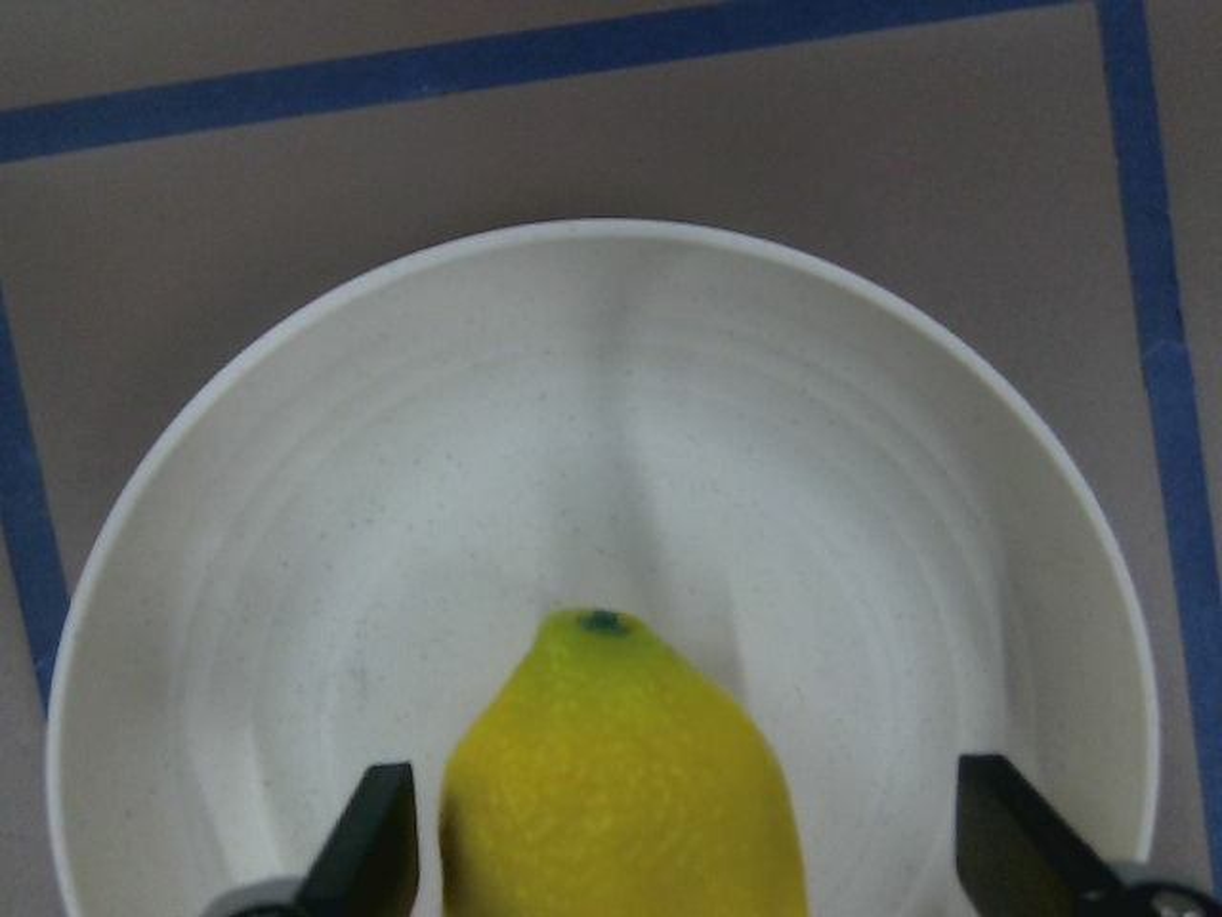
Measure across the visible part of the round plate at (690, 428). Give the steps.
Actual size ≈ 17.9 cm
Edge pixels: (86, 568), (1123, 568)
Size in pixels = 1123 − 86 = 1037 px
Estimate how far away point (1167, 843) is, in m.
0.191
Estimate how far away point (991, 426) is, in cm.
15.9
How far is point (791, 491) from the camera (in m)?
0.177
